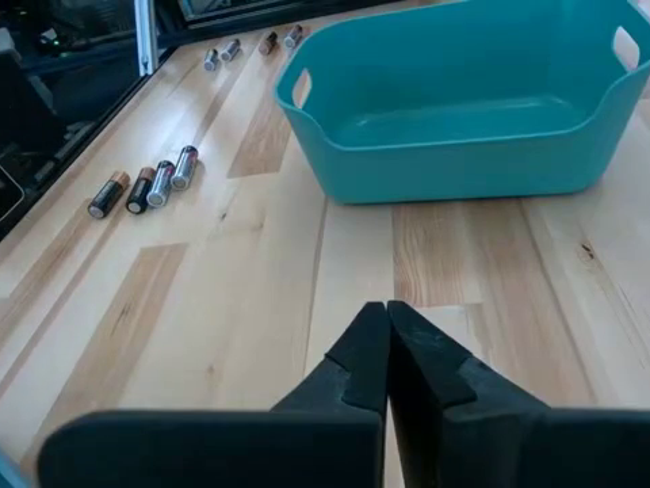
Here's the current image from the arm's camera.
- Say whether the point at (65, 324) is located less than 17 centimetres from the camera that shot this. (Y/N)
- N
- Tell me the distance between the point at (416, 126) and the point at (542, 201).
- About 12.8 centimetres.
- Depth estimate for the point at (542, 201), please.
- The camera is 25.8 centimetres from the point at (542, 201).
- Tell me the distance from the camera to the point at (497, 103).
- Looks like 34.6 centimetres.
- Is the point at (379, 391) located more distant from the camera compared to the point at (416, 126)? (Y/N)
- N
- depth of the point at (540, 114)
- The depth is 32.4 centimetres.
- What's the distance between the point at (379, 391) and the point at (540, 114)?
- My estimate is 32.5 centimetres.
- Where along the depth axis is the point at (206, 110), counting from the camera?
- 48.2 centimetres, roughly.
